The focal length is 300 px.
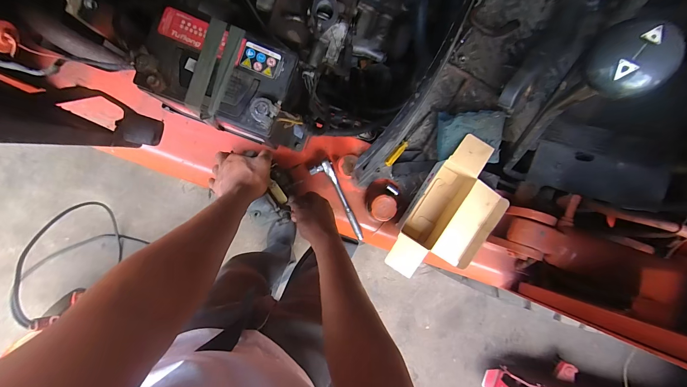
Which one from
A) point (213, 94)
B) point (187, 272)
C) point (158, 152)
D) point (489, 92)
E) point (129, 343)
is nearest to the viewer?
point (129, 343)

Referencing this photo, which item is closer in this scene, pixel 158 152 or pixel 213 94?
pixel 213 94

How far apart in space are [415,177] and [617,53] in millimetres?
500

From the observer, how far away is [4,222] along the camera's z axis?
1167 mm

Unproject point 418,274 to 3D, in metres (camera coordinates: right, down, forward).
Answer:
(0.346, 0.375, 1.378)

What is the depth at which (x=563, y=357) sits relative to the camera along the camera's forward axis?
1.507 metres

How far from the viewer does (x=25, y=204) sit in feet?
3.857

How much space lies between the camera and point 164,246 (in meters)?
0.313

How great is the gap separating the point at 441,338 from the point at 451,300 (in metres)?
0.187

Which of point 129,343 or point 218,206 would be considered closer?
point 129,343

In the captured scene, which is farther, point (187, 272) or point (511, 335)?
point (511, 335)

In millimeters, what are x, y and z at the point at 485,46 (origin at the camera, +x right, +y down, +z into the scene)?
(324, -335, 682)

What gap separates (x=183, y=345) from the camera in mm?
401

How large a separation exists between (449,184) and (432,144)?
96mm

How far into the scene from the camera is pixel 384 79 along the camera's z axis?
80.3 centimetres

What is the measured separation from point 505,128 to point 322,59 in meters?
0.447

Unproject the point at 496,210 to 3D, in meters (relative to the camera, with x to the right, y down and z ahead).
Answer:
(0.316, 0.034, 0.617)

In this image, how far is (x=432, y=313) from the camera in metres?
1.417

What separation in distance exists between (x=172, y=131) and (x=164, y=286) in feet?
1.371

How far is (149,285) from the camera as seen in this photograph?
283 mm

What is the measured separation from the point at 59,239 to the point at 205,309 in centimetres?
114.7

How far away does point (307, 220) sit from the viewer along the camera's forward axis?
1.678 feet

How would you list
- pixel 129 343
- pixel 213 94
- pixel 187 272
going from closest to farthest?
pixel 129 343 → pixel 187 272 → pixel 213 94
